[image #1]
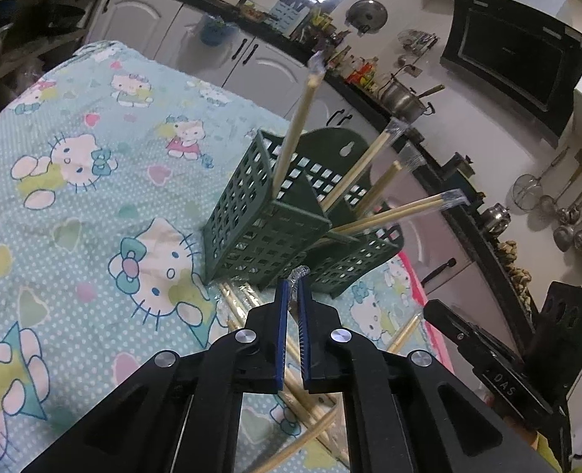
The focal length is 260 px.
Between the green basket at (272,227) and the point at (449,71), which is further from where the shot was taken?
point at (449,71)

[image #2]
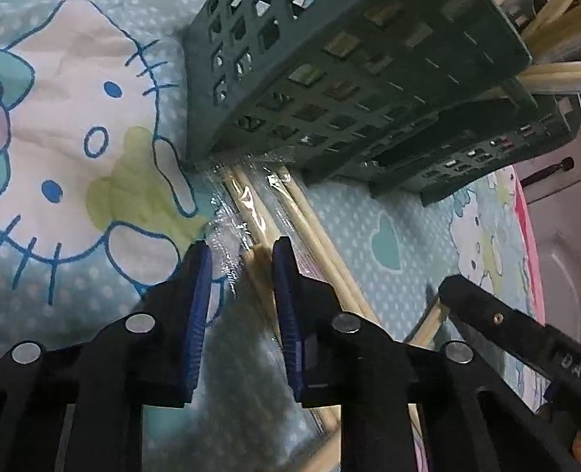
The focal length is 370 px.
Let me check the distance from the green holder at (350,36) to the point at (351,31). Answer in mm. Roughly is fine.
2

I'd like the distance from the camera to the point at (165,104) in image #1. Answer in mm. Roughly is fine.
346

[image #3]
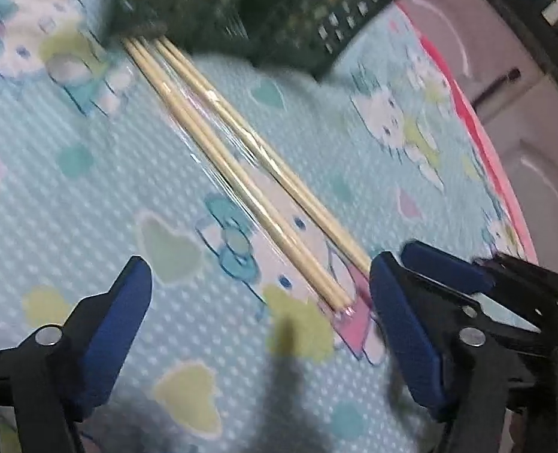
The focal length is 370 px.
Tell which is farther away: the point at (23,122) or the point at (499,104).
point at (499,104)

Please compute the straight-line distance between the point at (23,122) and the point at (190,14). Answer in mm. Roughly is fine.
114

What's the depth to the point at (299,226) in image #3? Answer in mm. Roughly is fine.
195

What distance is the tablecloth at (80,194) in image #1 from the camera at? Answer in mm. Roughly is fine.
175

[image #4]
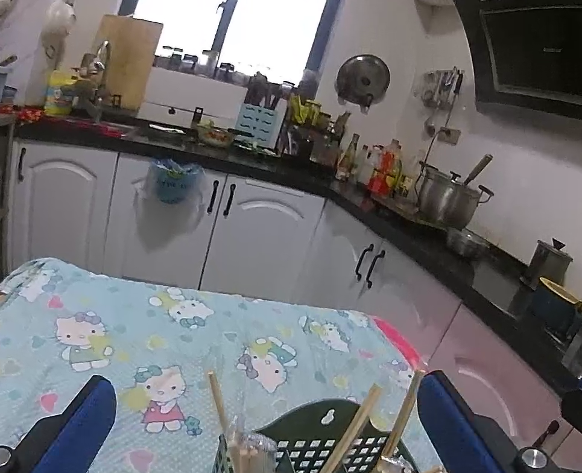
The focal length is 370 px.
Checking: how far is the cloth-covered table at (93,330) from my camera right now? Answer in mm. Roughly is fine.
474

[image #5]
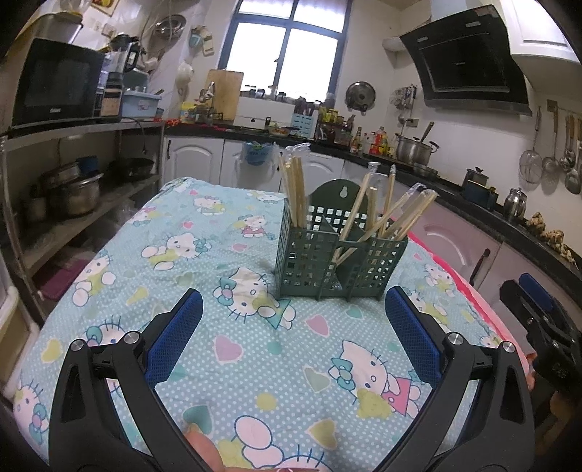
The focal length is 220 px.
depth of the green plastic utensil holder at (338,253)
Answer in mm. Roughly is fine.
296

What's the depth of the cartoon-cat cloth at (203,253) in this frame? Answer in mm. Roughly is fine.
351

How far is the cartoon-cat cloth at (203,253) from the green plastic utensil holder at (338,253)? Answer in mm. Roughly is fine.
215

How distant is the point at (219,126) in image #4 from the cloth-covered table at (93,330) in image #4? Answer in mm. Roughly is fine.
1471

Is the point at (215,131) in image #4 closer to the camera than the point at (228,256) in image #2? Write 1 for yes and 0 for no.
0

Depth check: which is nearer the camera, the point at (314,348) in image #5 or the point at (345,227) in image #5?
point at (314,348) in image #5

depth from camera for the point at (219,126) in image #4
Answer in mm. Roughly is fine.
1772

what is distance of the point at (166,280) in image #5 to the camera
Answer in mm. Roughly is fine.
272

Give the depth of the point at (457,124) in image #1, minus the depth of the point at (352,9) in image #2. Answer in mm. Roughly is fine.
1001

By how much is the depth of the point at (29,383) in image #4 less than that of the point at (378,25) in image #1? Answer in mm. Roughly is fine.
1009

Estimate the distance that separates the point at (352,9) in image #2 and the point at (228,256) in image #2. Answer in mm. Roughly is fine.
86

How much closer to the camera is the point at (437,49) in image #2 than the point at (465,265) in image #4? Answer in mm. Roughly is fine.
815

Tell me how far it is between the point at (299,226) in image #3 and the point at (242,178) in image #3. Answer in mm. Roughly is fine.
39

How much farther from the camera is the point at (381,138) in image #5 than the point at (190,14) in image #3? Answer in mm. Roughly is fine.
1375

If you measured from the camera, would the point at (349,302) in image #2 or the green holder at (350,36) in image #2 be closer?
green holder at (350,36) in image #2

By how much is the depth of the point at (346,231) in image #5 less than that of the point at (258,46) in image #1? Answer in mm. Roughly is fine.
683

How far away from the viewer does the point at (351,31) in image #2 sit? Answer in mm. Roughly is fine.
76

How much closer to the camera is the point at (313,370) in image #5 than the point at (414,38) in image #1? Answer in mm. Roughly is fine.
1091

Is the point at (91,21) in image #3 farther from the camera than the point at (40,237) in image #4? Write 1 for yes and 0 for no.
0

